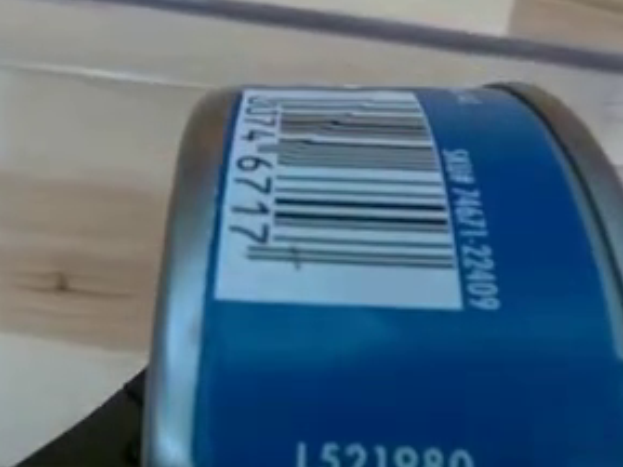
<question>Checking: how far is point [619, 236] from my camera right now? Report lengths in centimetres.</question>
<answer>6.9cm.</answer>
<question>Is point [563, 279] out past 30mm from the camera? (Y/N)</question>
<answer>Y.</answer>
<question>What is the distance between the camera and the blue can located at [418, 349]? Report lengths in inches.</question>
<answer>2.4in.</answer>
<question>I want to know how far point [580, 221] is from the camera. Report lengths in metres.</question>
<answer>0.069m.</answer>
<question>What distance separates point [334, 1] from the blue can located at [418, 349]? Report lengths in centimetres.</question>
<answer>11.8cm.</answer>
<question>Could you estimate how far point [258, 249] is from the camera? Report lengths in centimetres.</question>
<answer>6.5cm.</answer>
